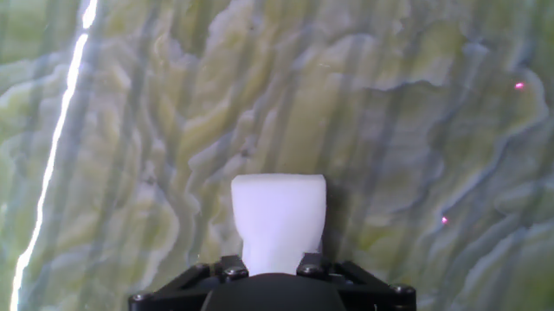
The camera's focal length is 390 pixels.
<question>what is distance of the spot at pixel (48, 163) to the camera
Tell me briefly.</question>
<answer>32.5 centimetres or so.</answer>
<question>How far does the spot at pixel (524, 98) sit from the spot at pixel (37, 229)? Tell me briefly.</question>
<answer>About 40.2 centimetres, straight-line.</answer>
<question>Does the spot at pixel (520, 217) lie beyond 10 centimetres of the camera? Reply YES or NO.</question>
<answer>YES</answer>
